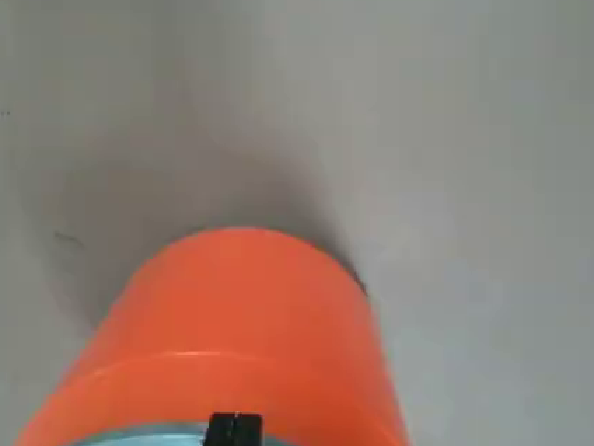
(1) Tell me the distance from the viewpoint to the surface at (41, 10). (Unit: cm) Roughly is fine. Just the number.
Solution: 31
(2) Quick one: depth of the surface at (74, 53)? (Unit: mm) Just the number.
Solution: 317
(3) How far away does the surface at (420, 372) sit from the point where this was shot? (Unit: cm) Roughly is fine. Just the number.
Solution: 37
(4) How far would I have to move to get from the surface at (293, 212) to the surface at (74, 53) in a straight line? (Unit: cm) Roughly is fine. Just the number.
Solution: 16
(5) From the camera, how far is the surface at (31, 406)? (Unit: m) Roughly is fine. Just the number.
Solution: 0.38
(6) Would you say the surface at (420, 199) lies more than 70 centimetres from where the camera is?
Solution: No.
